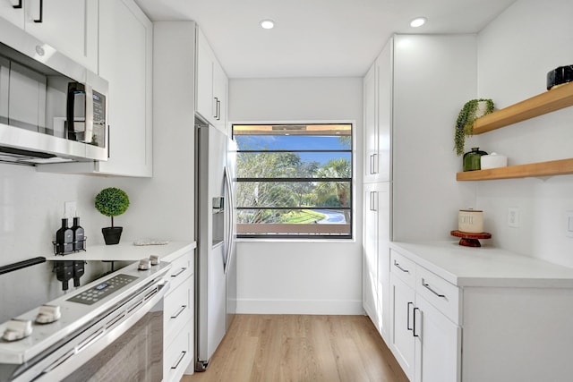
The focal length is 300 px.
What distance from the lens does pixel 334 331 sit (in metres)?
2.86

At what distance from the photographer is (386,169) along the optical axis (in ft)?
8.11

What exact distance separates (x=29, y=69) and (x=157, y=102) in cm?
112

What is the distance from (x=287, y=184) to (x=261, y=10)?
6.03ft

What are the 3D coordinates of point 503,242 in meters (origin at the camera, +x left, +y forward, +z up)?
(-1.48, 2.08, -0.35)

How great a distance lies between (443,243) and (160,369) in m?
1.99

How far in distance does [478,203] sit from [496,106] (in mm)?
708

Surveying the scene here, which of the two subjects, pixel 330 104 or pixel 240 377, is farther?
pixel 330 104

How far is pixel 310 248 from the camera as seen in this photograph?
331cm

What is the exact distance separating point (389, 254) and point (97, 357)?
1.98 m

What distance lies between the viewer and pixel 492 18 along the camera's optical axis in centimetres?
215

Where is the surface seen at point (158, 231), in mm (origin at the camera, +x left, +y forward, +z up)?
(930, 2223, -294)

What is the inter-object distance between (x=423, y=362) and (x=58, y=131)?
217 centimetres

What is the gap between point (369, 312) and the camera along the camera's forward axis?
3.02 meters

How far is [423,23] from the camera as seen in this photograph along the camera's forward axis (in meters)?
2.23

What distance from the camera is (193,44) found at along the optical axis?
88.2 inches

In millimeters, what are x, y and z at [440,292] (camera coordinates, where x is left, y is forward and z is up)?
(-790, 1561, -518)

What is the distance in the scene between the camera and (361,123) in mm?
3314

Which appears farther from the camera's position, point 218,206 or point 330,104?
point 330,104

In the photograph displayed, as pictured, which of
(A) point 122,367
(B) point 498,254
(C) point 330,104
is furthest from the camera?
(C) point 330,104

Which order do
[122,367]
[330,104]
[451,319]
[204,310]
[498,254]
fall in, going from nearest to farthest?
[122,367], [451,319], [498,254], [204,310], [330,104]

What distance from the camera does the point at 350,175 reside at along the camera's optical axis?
137 inches

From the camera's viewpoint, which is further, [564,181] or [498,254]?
[498,254]
